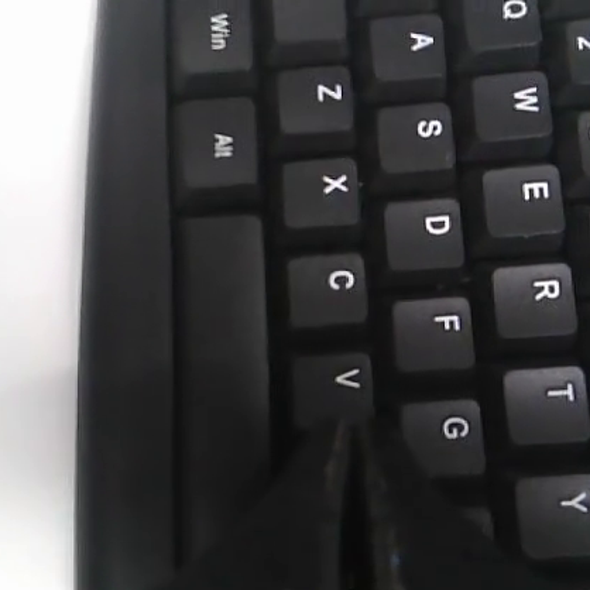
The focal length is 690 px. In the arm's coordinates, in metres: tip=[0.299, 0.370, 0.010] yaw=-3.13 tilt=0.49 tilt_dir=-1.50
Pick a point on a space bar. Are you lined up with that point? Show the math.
Space bar: pixel (219, 261)
Going straight down, the gripper lands at: (353, 503)
Error right in the image: about -0.025 m
Error up in the image: about 0.043 m
Image right, in the arm's axes = (cos(yaw), sin(yaw)) = (cos(-3.13), sin(-3.13)) = (-1.000, -0.012)
Image up, in the arm's axes = (-sin(yaw), cos(yaw)) = (0.012, -1.000)
Move = error right * image right + error up * image up = -0.025 * (-1.000, -0.012) + 0.043 * (0.012, -1.000) = (0.026, -0.043) m
Target = tip + move = (0.299, 0.370) + (0.026, -0.043) = (0.325, 0.327) m
Length of the move = sqrt(0.026^2 + (-0.043)^2) = 0.050 m
Lined up (within 0.02 m)? 0.050 >= 0.02, so no
